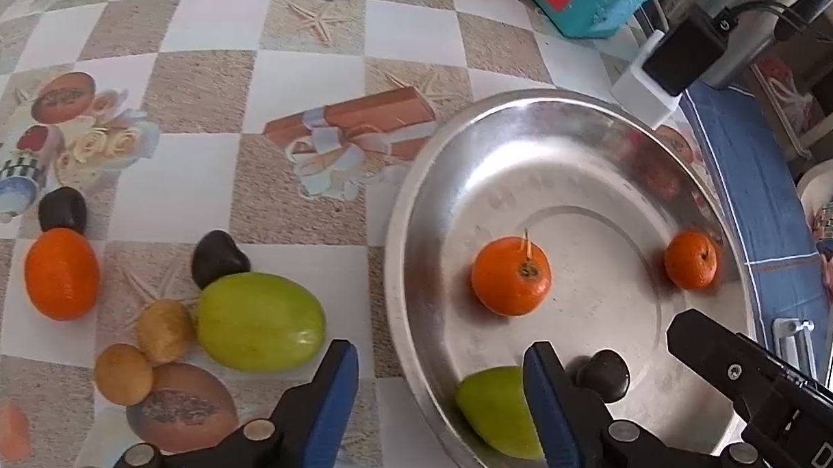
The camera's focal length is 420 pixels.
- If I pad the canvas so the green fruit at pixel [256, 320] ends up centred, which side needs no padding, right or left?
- Right
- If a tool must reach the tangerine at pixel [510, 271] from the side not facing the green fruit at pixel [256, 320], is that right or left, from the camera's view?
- Right
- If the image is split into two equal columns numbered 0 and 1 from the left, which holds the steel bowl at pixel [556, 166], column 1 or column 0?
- Column 1
